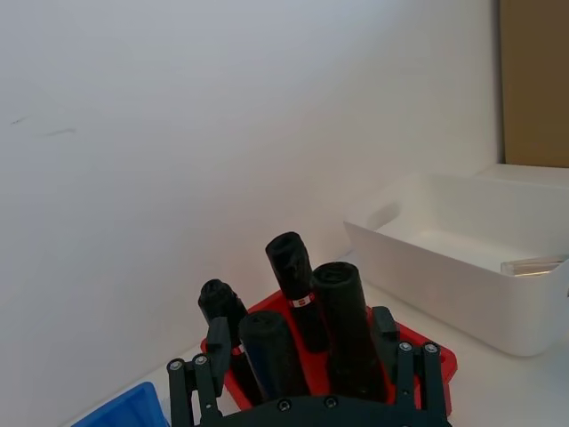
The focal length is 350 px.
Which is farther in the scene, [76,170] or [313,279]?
[76,170]

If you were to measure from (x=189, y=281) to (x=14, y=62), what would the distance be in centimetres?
33.5

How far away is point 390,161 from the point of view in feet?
2.220

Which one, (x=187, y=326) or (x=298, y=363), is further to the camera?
(x=187, y=326)

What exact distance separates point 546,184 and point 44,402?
0.915 metres

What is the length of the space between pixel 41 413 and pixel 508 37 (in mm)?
1039

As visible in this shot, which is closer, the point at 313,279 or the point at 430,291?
the point at 313,279

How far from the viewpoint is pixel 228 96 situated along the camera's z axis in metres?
0.496

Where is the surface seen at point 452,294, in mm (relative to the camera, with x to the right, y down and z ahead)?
(188, 97, 396)

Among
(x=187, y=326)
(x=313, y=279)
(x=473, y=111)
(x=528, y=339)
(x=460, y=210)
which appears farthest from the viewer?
(x=473, y=111)

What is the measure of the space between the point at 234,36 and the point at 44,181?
1.001 feet

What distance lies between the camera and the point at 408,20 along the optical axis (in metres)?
0.634

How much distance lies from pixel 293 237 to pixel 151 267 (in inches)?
8.35

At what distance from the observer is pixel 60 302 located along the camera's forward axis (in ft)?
1.416

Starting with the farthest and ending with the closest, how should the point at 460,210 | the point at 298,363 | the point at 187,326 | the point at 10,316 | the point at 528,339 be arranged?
the point at 460,210, the point at 187,326, the point at 10,316, the point at 528,339, the point at 298,363

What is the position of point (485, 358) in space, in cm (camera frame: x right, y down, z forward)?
(21.7, 16.3, 37.8)

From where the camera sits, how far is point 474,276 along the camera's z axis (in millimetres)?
353

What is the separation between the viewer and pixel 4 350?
41.1 cm

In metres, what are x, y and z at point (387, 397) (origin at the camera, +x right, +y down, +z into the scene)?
(0.104, 0.195, 0.361)

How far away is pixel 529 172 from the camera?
29.98 inches

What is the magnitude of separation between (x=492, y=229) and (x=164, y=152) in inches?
19.46

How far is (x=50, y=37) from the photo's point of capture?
15.14 inches

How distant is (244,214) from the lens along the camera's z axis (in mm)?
540
